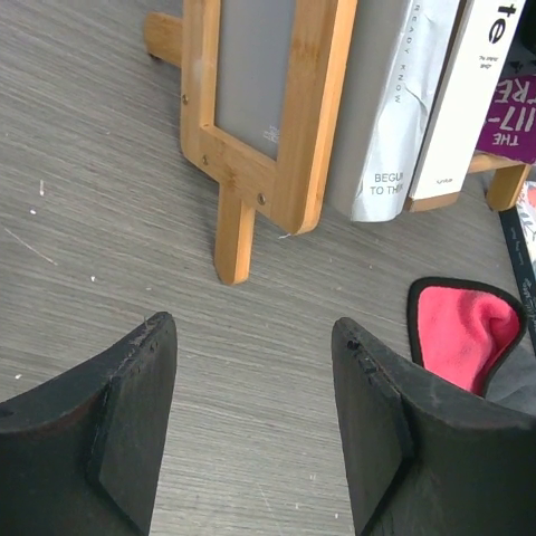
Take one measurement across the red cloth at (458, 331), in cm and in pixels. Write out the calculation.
Physical size: about 9.4 cm
Edges: (416, 310), (505, 354)
Size in pixels = sqrt((505 - 416)^2 + (354 - 310)^2) = 99 px
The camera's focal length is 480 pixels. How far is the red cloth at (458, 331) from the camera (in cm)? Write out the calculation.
Distance = focal length * physical size / size in pixels = 480 * 9.4 / 99 = 45.6 cm
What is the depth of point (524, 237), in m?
0.509
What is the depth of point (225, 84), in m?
0.312
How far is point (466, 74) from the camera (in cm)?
23.0
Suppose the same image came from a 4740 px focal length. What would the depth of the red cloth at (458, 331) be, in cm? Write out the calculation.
Distance = focal length * physical size / size in pixels = 4740 * 9.4 / 99 = 450.1 cm
